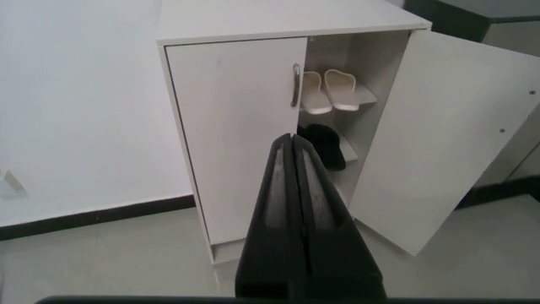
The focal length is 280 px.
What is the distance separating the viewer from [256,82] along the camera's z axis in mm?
572

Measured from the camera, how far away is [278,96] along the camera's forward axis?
0.612 m

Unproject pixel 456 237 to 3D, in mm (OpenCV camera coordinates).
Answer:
(826, 358, 1204)

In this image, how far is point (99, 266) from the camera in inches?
40.87

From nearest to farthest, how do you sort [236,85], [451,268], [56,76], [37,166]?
[236,85]
[56,76]
[37,166]
[451,268]

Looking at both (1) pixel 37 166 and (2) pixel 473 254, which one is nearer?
(1) pixel 37 166

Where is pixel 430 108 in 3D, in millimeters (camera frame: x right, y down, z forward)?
(394, -116, 668)

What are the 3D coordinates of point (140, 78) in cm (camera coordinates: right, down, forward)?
(-38.0, -22.8, 81.5)

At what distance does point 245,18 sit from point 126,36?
38.1cm

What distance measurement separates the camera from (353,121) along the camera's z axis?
962mm

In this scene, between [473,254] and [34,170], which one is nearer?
[34,170]

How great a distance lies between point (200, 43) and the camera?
49.3 cm

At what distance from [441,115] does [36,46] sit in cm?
102.3

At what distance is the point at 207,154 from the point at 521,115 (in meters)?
0.669

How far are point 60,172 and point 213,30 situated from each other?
82.5 centimetres

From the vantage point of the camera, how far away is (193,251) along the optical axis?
3.603 feet

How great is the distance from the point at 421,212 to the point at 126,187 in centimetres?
104.3

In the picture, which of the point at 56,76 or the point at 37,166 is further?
the point at 37,166

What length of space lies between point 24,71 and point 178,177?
570 mm

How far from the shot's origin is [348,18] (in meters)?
0.585

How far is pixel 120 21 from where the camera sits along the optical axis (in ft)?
2.334

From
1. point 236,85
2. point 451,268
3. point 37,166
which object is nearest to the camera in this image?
point 236,85

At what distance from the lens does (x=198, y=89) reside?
1.798ft
